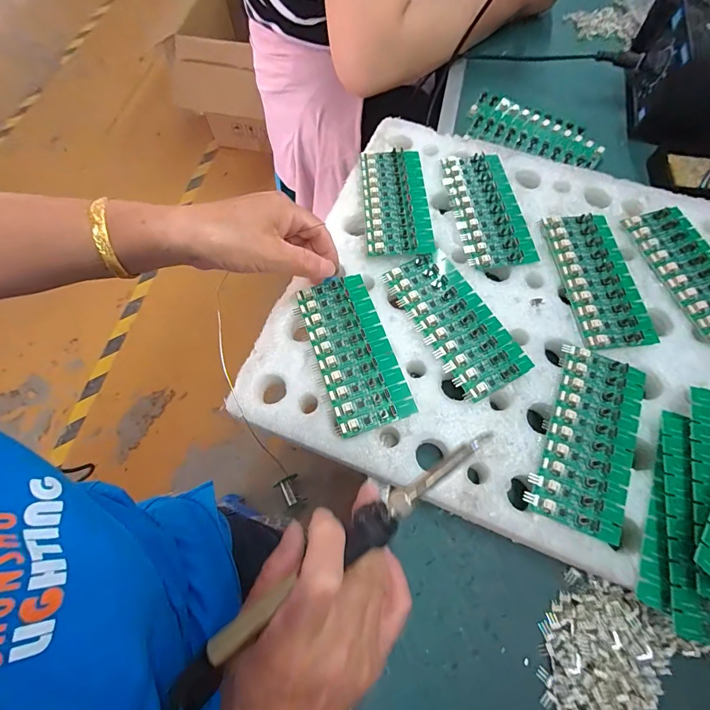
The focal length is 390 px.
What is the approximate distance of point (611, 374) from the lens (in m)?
0.311

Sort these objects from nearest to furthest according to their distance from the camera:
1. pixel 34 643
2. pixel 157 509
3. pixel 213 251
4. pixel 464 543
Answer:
pixel 34 643, pixel 213 251, pixel 464 543, pixel 157 509

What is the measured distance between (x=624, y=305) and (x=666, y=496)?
15.7 cm

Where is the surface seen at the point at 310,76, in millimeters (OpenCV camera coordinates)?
(-78, -485, 681)

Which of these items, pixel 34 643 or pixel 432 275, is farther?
pixel 432 275

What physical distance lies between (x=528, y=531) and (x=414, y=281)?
0.218m

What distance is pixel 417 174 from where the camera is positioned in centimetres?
40.2

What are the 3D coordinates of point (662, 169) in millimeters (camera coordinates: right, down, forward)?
(348, -210, 443)

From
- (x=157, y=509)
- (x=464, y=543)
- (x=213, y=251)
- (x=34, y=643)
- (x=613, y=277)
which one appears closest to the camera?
(x=34, y=643)

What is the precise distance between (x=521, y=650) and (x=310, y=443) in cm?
20.7

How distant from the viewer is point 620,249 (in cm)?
36.7

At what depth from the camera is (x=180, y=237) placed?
264 millimetres

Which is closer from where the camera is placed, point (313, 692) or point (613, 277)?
point (313, 692)

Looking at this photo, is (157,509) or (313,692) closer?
(313,692)

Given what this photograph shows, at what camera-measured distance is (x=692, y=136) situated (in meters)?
0.426

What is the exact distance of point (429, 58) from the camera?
507 mm

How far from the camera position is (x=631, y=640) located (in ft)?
0.857

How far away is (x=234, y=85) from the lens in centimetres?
123.0

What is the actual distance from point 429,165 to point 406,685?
0.454 meters

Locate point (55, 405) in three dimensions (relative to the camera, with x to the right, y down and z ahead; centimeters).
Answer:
(-88.5, 15.0, 114.9)

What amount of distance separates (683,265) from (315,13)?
60.3 cm

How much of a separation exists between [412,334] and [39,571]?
10.89 inches

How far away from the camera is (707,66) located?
0.397m
